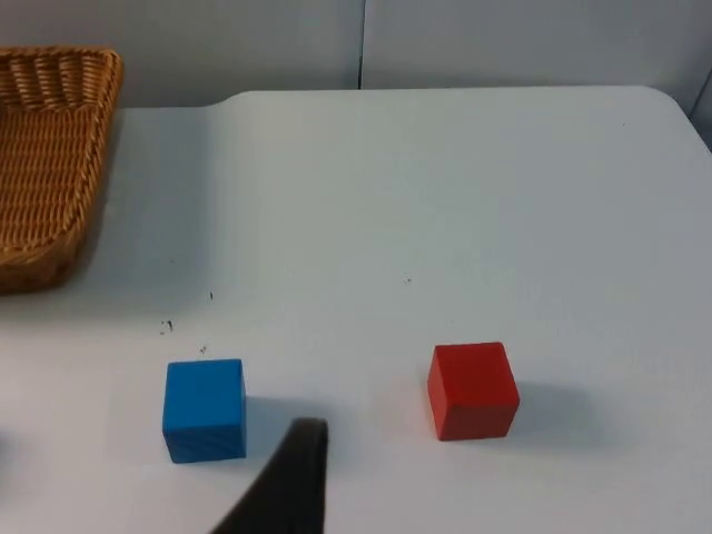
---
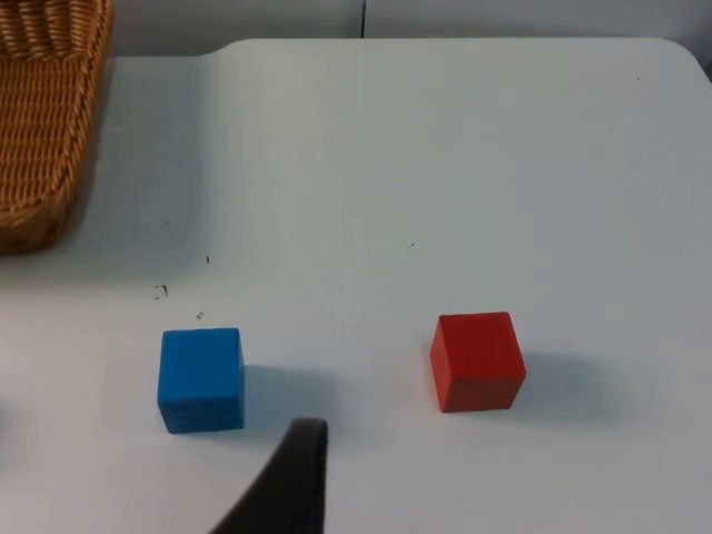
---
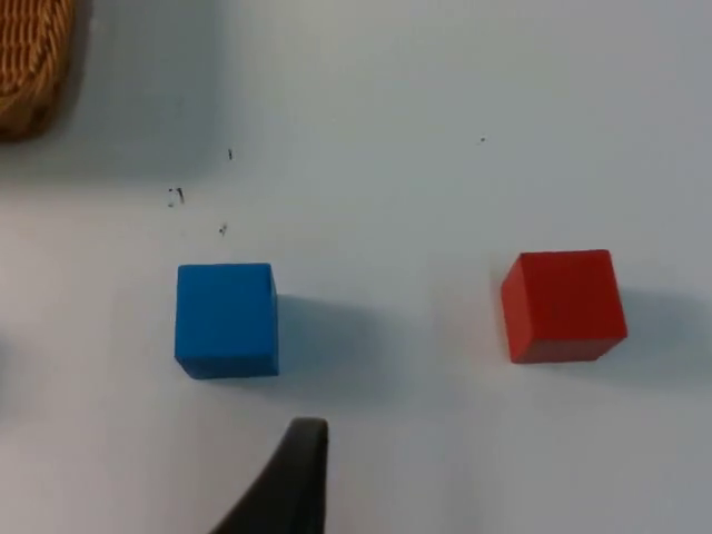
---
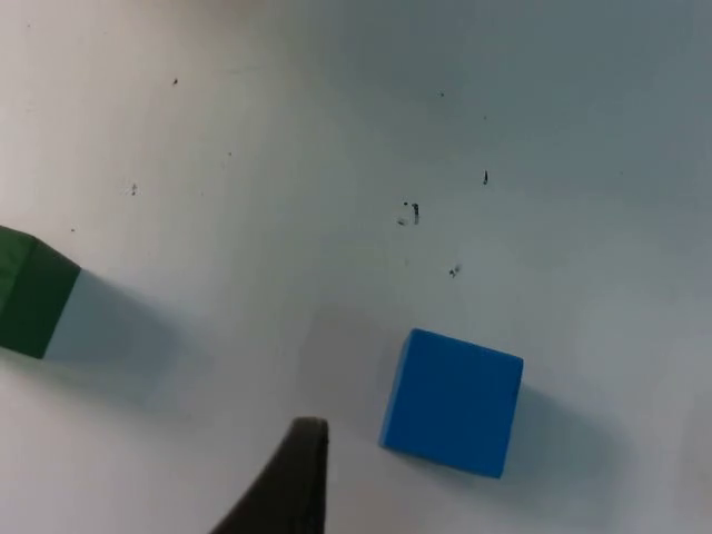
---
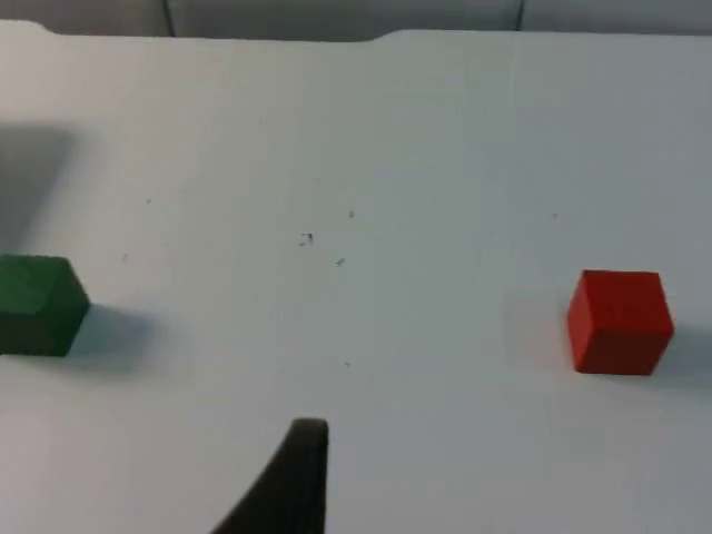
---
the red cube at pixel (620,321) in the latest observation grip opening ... 7.1 cm.
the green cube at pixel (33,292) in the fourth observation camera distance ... 30.4 cm.
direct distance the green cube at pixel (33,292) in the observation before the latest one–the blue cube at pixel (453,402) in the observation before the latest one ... 19.0 cm.
